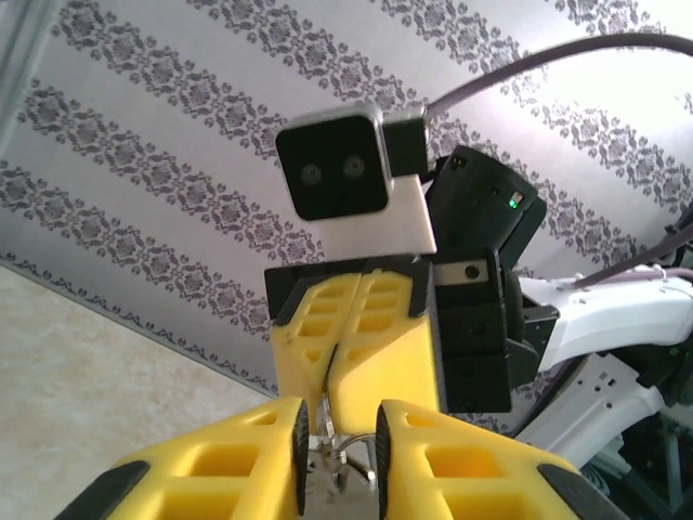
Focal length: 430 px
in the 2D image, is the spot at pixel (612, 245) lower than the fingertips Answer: No.
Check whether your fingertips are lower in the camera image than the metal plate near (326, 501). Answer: No.
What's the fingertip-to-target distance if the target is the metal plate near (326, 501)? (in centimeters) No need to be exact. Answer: My estimate: 3 cm.
